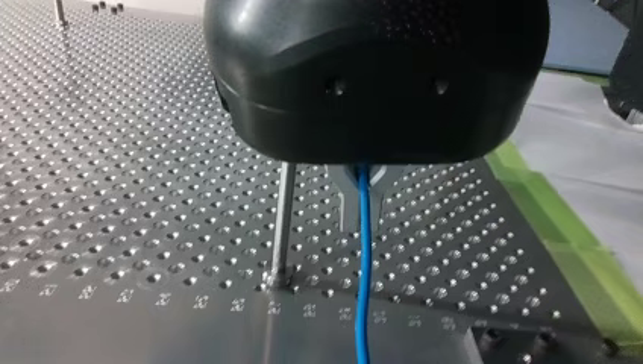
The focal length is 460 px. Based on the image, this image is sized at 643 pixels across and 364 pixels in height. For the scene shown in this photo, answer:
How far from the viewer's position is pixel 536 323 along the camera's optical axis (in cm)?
27.4

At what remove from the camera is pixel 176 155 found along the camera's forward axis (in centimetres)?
38.5

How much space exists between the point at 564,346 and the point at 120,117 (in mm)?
403

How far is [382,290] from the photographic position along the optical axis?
28.0cm

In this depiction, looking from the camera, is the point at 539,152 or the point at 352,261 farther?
the point at 539,152

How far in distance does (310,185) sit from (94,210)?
0.512 feet

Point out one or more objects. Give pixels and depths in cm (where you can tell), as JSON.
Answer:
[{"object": "plain post", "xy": [281, 220], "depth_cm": 25.0}, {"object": "blue cable", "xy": [363, 266]}]

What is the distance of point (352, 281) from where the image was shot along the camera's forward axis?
282mm

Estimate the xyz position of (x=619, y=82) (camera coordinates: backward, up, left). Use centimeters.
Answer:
(-78.6, 19.4, -49.9)

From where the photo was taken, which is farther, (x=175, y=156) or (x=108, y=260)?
(x=175, y=156)

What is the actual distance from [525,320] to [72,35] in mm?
639

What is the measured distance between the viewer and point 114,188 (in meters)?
0.334

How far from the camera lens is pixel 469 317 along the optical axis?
0.886ft

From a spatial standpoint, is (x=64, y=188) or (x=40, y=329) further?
(x=64, y=188)

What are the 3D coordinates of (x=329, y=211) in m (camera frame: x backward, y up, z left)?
(-0.344, -0.011, -0.002)

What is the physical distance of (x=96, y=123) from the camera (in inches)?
16.29

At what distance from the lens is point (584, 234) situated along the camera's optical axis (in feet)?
1.205

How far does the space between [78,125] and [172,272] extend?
0.218 metres
